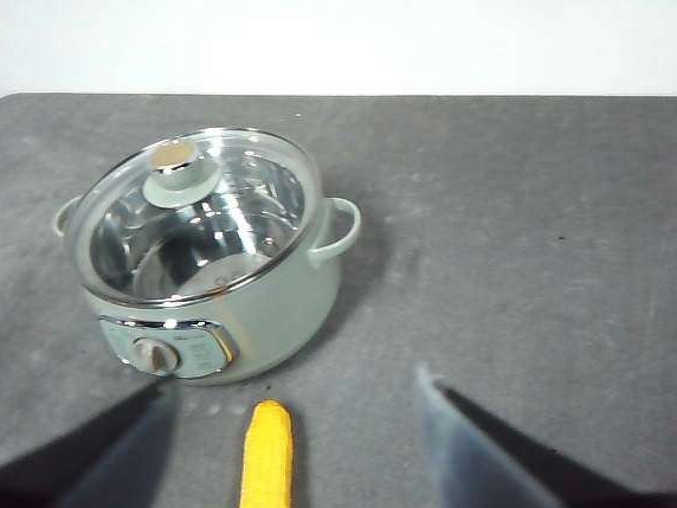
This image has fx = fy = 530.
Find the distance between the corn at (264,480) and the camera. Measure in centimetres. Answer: ~40.9 centimetres.
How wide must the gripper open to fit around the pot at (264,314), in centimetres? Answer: ~22.6 centimetres.
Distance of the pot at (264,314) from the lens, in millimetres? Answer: ~441 millimetres.
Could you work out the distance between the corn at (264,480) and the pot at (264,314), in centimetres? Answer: ~12.9 centimetres.
